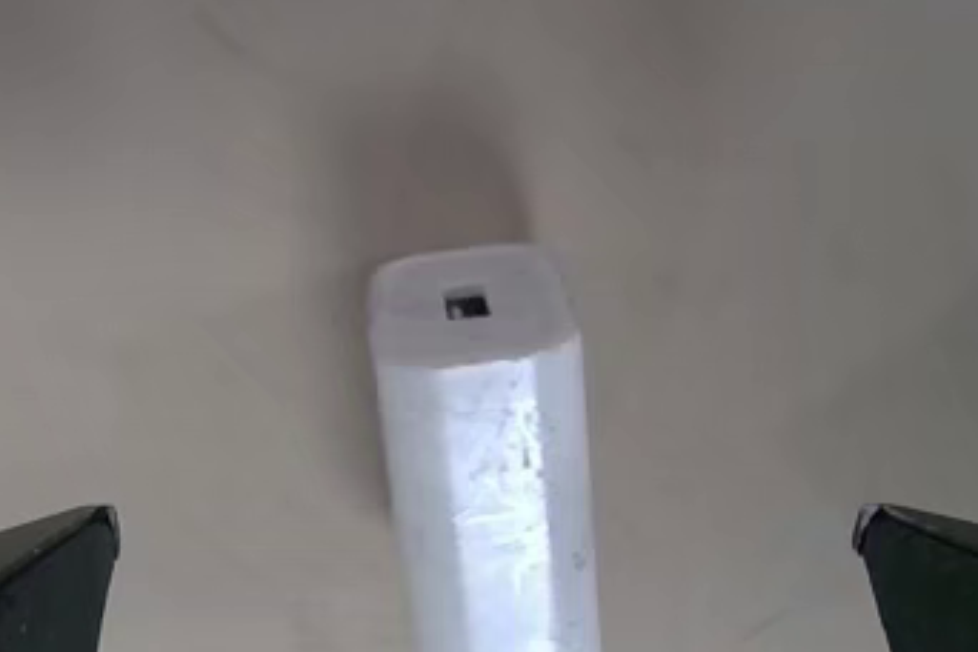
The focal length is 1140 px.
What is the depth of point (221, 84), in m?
0.138
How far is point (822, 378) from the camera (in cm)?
16.2
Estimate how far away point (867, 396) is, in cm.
16.4
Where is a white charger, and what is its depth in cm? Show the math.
Position in the image: (487, 478)
Edges: (393, 503), (591, 475)
Apparent size = √((591 − 393)² + (503 − 475)²) = 200 px
Actual size ≈ 2.4 cm
Depth = focal length × actual size ÷ apparent size = 1140 × 2.4 ÷ 200 = 13.7 cm
